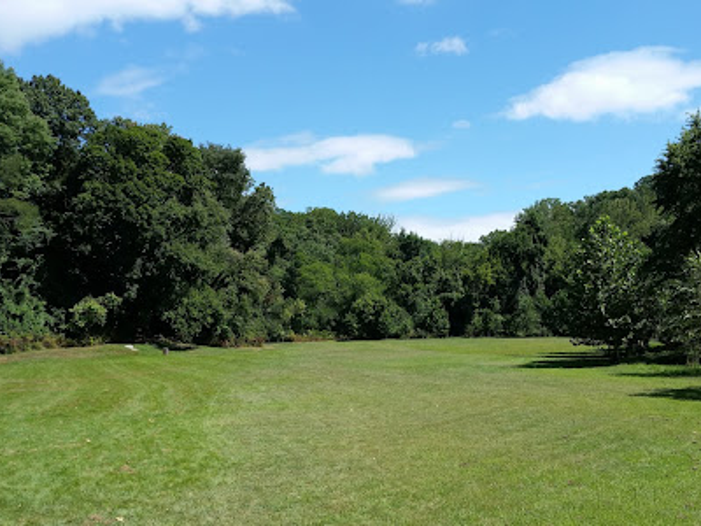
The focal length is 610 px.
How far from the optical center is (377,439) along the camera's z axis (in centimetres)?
1374

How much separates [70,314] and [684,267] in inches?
1698

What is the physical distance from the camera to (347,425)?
15.7 metres

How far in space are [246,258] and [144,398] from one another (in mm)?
34240

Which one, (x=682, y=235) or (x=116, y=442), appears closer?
(x=116, y=442)

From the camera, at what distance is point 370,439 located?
1377cm

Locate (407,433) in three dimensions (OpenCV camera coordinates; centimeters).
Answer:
(134, 400, 1422)

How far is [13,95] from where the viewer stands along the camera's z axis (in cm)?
4667

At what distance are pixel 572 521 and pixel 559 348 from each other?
4888cm

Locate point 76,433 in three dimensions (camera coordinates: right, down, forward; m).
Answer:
(-6.39, 3.98, 14.35)

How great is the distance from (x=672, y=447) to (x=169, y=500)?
874 centimetres

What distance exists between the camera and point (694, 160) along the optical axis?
36.0 metres

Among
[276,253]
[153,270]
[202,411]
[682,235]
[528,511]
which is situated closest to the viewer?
[528,511]

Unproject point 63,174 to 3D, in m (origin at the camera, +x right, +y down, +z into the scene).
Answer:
(-23.92, -7.39, 51.48)

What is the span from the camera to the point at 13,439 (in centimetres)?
1348

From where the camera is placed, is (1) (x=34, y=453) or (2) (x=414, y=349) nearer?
(1) (x=34, y=453)

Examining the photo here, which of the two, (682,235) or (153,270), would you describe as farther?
(153,270)

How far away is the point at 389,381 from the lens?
26794 mm

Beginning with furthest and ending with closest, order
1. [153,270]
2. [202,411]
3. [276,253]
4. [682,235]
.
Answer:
[276,253], [153,270], [682,235], [202,411]

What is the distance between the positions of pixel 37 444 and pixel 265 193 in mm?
51193

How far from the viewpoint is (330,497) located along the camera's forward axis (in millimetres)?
9470

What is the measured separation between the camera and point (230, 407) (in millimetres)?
19233

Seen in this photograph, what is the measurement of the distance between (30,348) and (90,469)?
1372 inches
